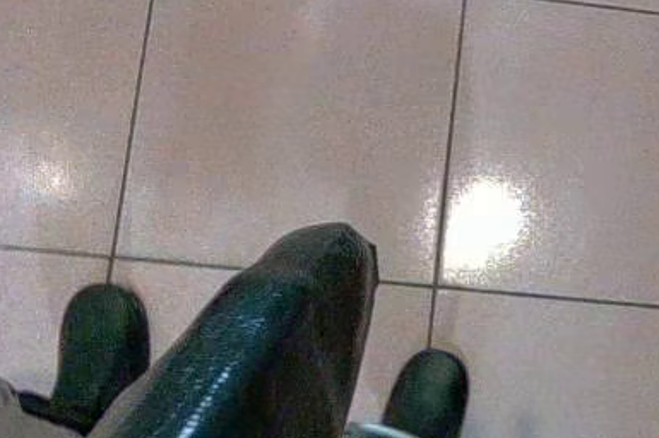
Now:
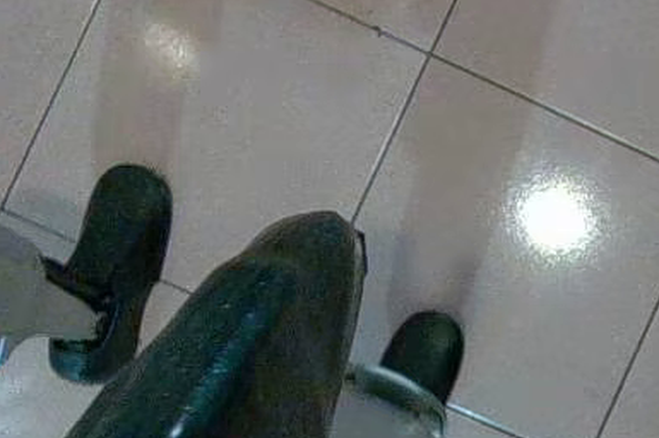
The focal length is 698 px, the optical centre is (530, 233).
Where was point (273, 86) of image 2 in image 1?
out of view
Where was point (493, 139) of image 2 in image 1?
[194, 3]
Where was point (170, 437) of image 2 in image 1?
on the gripper
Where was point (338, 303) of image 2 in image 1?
on the gripper
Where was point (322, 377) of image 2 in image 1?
on the gripper
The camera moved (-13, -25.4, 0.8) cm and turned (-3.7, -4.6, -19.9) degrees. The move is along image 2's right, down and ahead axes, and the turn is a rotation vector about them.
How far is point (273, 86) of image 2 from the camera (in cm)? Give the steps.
In image 1: out of view, so can't triangulate
Depth by eye ~ 62.4 cm
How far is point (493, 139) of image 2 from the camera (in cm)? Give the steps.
In image 1: (194, 3)
Lens distortion: small
Without the rotation = (194, 3) rotated by (3.7, 4.6, 19.9) degrees = (356, -132)
Parallax in y = -132 - 139 = -271 px
Pixels from centre = -132 - 233 = -365 px
Depth = (focal length * move down - pixels from centre * move ahead) / parallax = (698 * (-25.4) - (-365) * 0.8) / (-271) = (-17729.2 - (-292)) / (-271) = -17437.2 / (-271) = 64.3 cm
